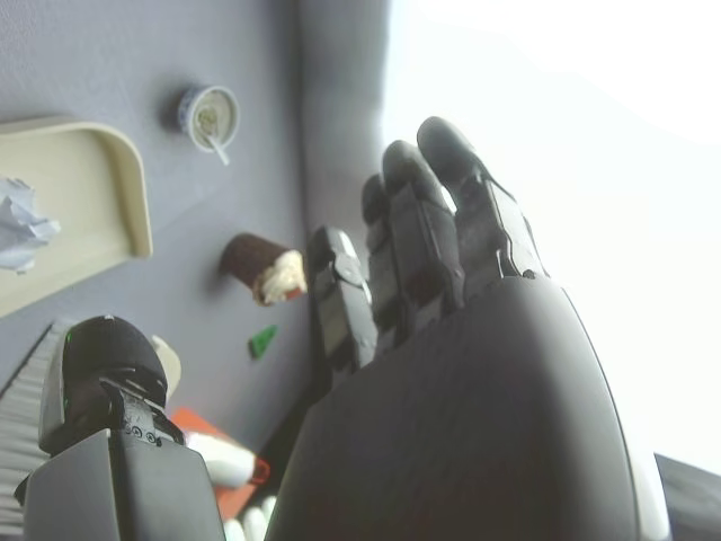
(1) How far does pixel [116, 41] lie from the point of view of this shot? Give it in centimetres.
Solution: 19.1 centimetres.
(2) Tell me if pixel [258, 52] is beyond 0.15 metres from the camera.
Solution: Yes.
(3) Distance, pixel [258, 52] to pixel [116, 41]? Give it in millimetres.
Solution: 112 millimetres.
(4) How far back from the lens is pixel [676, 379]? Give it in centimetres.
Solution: 40.5 centimetres.
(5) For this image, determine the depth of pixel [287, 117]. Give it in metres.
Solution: 0.344 metres.
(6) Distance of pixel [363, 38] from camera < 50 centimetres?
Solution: Yes.
